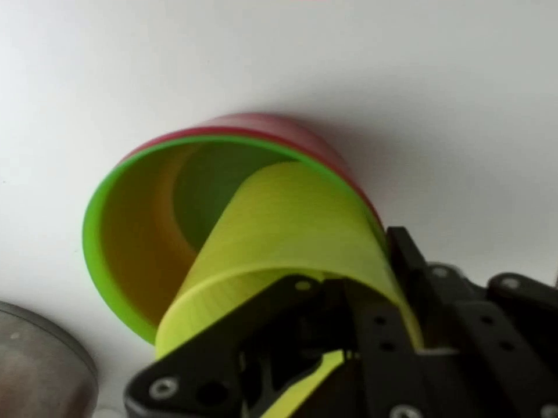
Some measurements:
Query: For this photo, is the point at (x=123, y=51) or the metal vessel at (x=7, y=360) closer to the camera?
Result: The point at (x=123, y=51).
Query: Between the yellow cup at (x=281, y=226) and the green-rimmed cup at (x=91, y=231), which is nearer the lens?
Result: The yellow cup.
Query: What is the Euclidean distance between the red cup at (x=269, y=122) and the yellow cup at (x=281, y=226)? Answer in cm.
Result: 5.4 centimetres.
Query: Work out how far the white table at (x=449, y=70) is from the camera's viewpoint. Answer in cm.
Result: 16.9 centimetres.
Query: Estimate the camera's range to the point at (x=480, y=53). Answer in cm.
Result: 16.3 centimetres.
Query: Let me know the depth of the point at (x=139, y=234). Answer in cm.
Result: 19.9 centimetres.
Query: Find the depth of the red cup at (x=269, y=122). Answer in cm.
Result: 17.1 centimetres.
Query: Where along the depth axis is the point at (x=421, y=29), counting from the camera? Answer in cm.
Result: 16.3 centimetres.
